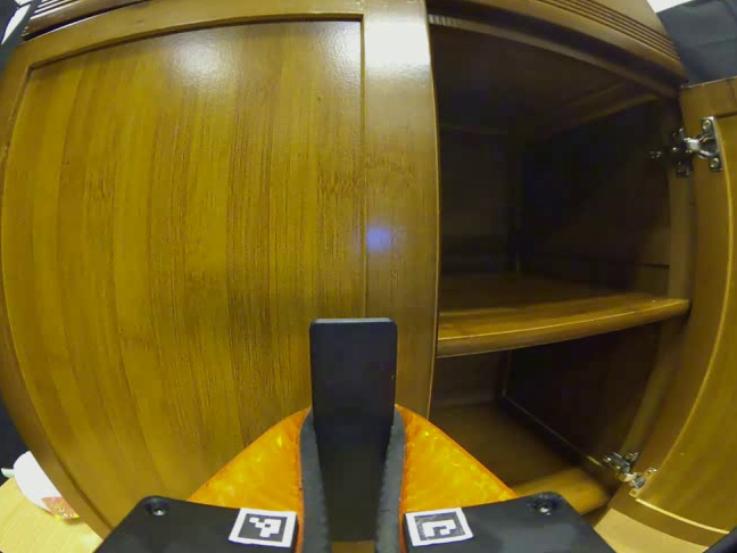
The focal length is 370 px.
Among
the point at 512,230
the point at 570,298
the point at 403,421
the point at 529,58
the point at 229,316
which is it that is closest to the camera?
the point at 403,421

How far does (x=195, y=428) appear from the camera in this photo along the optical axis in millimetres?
166

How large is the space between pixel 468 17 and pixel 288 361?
9.93 inches

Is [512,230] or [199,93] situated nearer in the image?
[199,93]

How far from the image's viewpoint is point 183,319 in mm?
157

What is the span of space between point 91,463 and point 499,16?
0.436 meters

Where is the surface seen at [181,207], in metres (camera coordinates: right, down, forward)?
(-0.086, -0.035, 0.149)

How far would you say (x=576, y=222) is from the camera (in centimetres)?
39.3

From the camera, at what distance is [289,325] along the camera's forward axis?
0.165 metres

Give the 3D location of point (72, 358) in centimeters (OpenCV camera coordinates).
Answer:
(-16.5, 5.7, 15.0)

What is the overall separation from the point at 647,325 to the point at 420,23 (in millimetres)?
347

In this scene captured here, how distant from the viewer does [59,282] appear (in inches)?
5.64

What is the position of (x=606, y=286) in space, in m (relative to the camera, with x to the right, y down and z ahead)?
(0.258, 0.017, 0.333)

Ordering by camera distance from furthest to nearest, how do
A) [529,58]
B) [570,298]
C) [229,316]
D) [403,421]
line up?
[570,298] → [529,58] → [229,316] → [403,421]

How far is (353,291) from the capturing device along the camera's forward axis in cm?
16.5

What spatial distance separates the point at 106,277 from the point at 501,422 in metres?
0.563

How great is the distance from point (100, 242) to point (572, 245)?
18.40 inches

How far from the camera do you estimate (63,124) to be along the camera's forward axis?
0.128m

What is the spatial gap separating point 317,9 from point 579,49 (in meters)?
0.193

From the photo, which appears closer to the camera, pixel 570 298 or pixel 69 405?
pixel 69 405

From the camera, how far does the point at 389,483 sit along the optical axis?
0.087 m

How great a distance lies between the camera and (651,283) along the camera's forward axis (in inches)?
10.76

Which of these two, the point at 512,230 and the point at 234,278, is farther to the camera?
the point at 512,230
